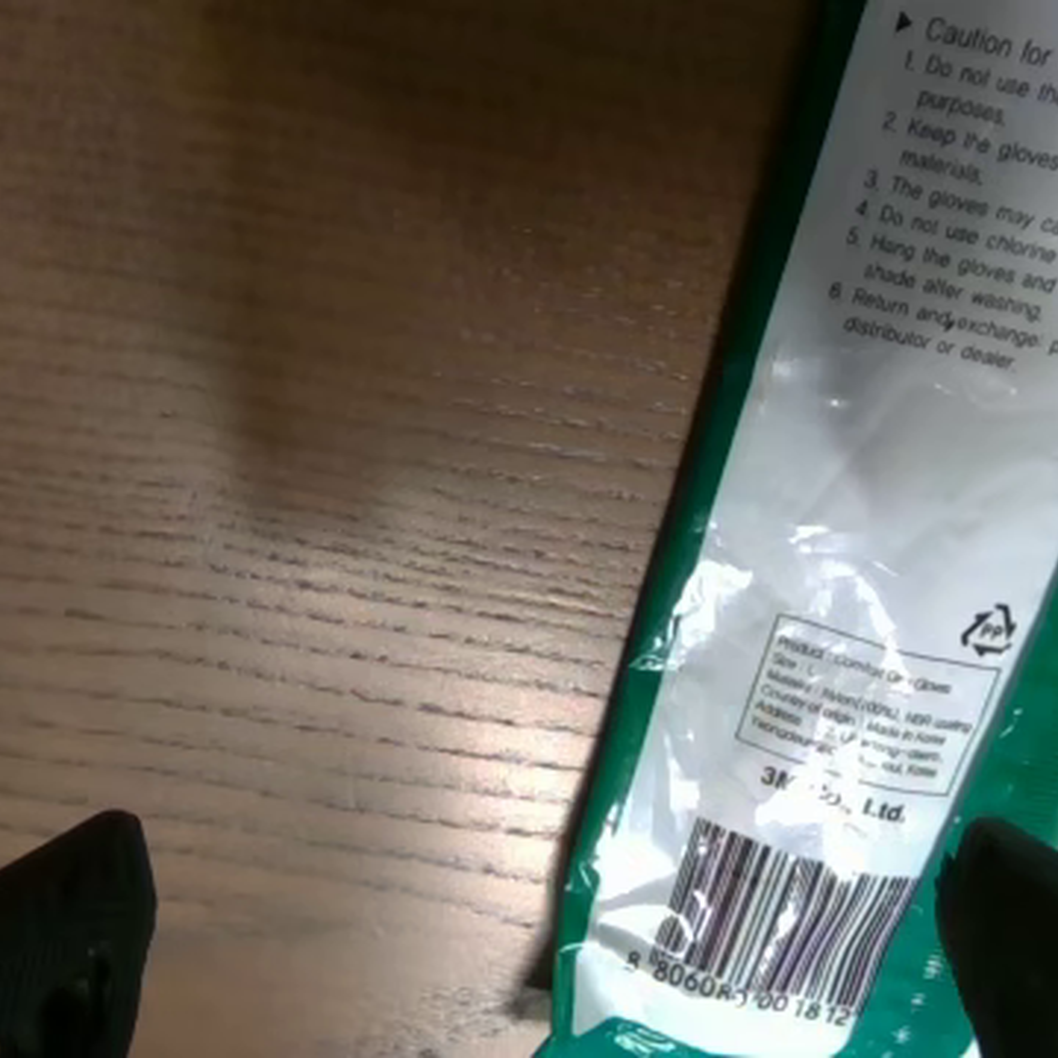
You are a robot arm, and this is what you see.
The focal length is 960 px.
Width-wise, the barcode comes in at 0.035 meters.
